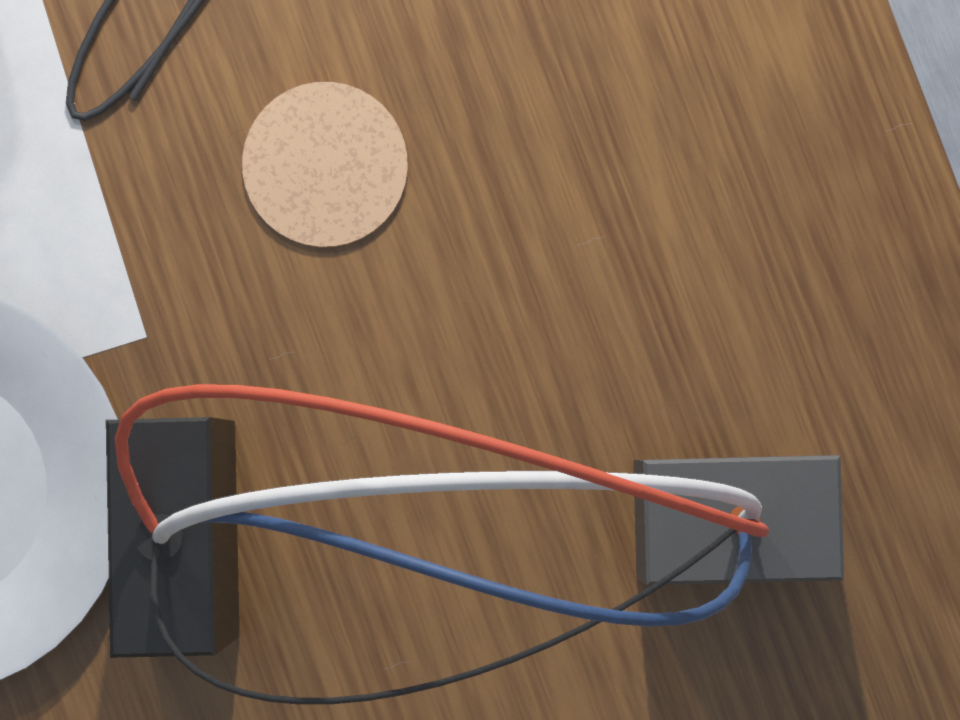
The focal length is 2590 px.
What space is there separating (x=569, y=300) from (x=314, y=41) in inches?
8.08

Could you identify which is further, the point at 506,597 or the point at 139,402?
the point at 139,402

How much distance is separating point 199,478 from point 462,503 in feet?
0.636

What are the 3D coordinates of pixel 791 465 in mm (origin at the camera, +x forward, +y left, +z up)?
(1364, -164, -56)

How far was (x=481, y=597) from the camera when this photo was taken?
1.452 m

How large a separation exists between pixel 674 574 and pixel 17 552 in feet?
1.244

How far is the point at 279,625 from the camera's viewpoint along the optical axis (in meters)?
1.451

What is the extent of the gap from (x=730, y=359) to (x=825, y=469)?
0.383 ft

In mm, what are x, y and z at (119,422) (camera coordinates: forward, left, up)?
(1315, 183, -32)

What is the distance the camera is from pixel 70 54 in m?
1.463

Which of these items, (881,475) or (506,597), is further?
(881,475)

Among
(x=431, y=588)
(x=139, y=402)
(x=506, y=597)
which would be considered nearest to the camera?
(x=506, y=597)

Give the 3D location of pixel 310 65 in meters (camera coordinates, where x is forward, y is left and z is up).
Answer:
(1.463, 0.096, 0.166)

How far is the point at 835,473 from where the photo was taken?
53.70 inches

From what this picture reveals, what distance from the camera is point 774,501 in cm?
136.3

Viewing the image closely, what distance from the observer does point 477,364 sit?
145.7cm

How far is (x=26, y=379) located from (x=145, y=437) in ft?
0.518

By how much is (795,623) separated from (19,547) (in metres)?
0.436

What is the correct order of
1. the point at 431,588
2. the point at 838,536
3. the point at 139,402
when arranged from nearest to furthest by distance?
the point at 139,402
the point at 838,536
the point at 431,588

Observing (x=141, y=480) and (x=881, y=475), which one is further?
(x=881, y=475)

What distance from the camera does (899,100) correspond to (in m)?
1.462

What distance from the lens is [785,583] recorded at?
1452 millimetres

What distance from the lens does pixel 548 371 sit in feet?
4.778
